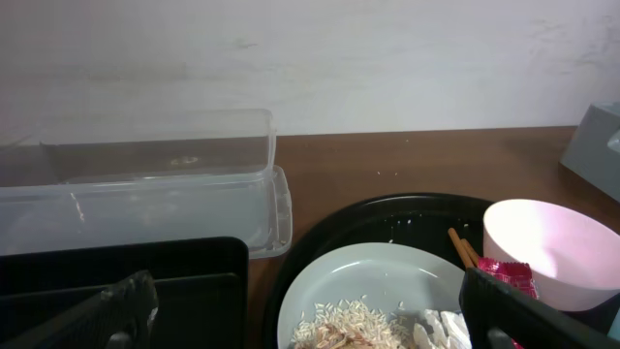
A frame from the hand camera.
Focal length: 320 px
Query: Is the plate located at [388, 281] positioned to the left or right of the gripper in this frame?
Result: right
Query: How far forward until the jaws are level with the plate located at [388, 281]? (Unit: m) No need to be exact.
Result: 0.16
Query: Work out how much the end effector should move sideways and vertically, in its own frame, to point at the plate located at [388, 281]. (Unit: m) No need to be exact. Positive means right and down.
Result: [0.08, 0.15]
